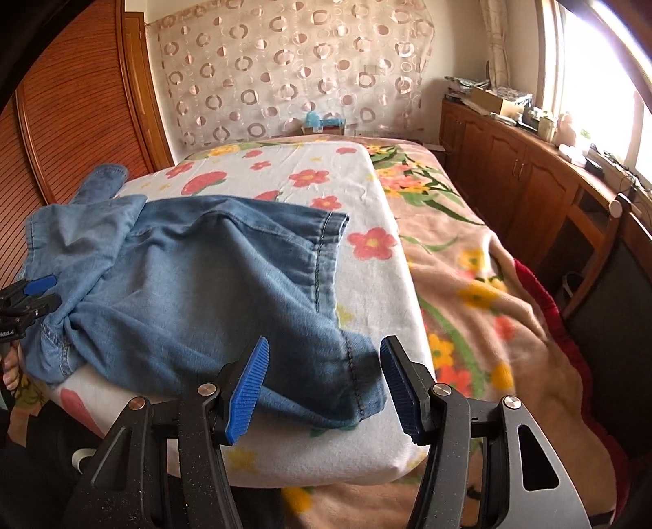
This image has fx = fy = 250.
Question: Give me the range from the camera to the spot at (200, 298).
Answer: The spot at (200, 298) sits about 196 mm away.

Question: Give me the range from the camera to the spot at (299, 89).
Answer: The spot at (299, 89) sits about 1658 mm away.

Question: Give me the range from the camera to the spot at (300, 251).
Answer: The spot at (300, 251) sits about 215 mm away.

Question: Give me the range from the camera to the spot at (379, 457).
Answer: The spot at (379, 457) sits about 119 mm away.

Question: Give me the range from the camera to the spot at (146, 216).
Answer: The spot at (146, 216) sits about 306 mm away.

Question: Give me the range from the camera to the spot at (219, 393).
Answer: The spot at (219, 393) sits about 76 mm away.

